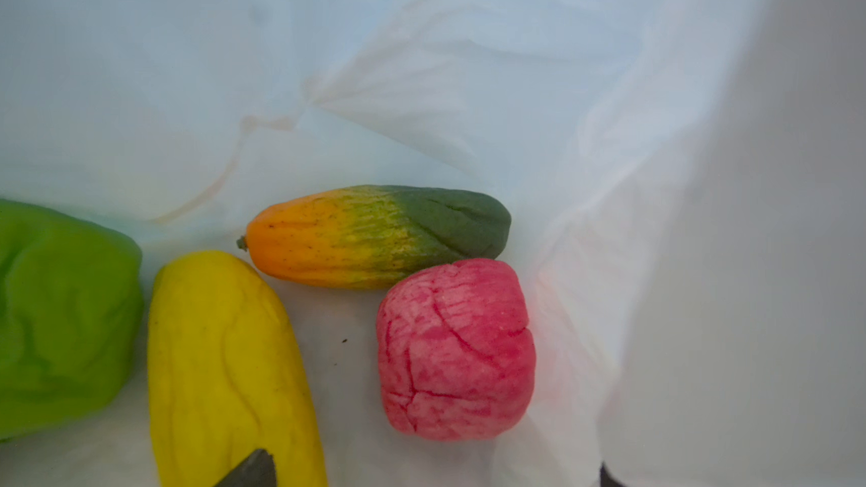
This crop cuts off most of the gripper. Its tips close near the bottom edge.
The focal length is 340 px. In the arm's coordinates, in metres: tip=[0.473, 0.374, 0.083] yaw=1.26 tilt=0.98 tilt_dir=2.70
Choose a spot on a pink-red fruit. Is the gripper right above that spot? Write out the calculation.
Pink-red fruit: pixel (454, 351)
Going straight down, the gripper lands at: (403, 468)
Error right in the picture ≈ 0.011 m
Error up in the picture ≈ 0.035 m
Picture right, in the arm's axes = (cos(yaw), sin(yaw)) = (cos(1.26), sin(1.26)) = (0.306, 0.952)
Picture up, in the arm's axes = (-sin(yaw), cos(yaw)) = (-0.952, 0.306)
Move = error right × picture right + error up × picture up = 0.011 × (0.306, 0.952) + 0.035 × (-0.952, 0.306) = (-0.030, 0.021) m
New position = tip + move = (0.473, 0.374) + (-0.030, 0.021) = (0.443, 0.395) m
Length of the move = √((-0.030)² + 0.021²) = 0.037 m
Lined up (within 0.02 m)? 0.037 ≥ 0.02, so no
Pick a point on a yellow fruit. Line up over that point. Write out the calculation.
Yellow fruit: pixel (234, 388)
Going straight down, the gripper lands at: (403, 468)
Error right in the picture ≈ -0.062 m
Error up in the picture ≈ 0.022 m
Picture right, in the arm's axes = (cos(yaw), sin(yaw)) = (cos(1.26), sin(1.26)) = (0.306, 0.952)
Picture up, in the arm's axes = (-sin(yaw), cos(yaw)) = (-0.952, 0.306)
Move = error right × picture right + error up × picture up = -0.062 × (0.306, 0.952) + 0.022 × (-0.952, 0.306) = (-0.040, -0.052) m
New position = tip + move = (0.473, 0.374) + (-0.040, -0.052) = (0.433, 0.322) m
Length of the move = √((-0.040)² + (-0.052)²) = 0.066 m
Lined up before the move (within 0.02 m)? 0.066 ≥ 0.02, so no
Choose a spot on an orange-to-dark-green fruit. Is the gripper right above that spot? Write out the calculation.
Orange-to-dark-green fruit: pixel (376, 235)
Going straight down, the gripper lands at: (403, 468)
Error right in the picture ≈ -0.021 m
Error up in the picture ≈ 0.081 m
Picture right, in the arm's axes = (cos(yaw), sin(yaw)) = (cos(1.26), sin(1.26)) = (0.306, 0.952)
Picture up, in the arm's axes = (-sin(yaw), cos(yaw)) = (-0.952, 0.306)
Move = error right × picture right + error up × picture up = -0.021 × (0.306, 0.952) + 0.081 × (-0.952, 0.306) = (-0.084, 0.005) m
New position = tip + move = (0.473, 0.374) + (-0.084, 0.005) = (0.389, 0.379) m
Length of the move = √((-0.084)² + 0.005²) = 0.084 m
Lined up (within 0.02 m)? 0.084 ≥ 0.02, so no
